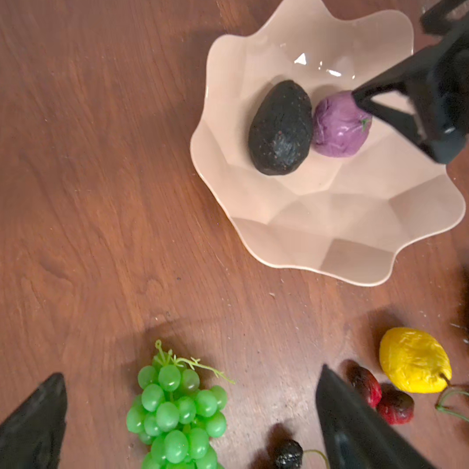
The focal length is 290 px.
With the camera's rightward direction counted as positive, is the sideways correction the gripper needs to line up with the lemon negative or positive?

Positive

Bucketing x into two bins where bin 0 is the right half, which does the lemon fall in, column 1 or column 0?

Column 0

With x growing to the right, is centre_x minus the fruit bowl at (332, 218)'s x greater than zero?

No

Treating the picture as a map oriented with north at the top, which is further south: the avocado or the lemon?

The lemon

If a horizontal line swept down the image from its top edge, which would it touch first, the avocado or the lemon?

The avocado

